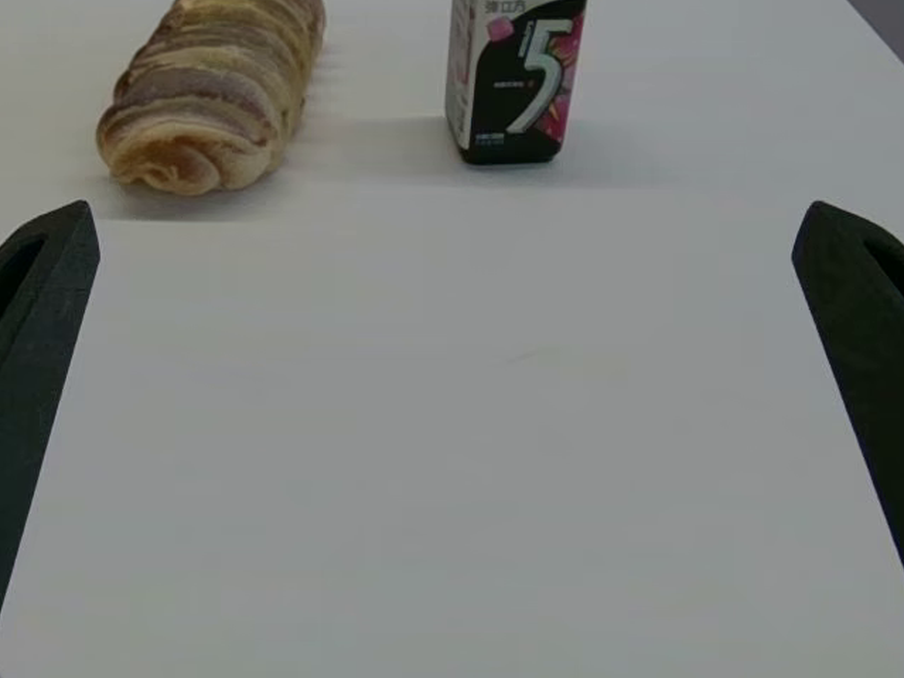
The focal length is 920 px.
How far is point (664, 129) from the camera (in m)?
0.392
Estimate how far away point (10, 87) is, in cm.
41.3
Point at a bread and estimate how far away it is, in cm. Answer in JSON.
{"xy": [208, 96], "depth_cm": 32.0}
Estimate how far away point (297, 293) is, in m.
0.305
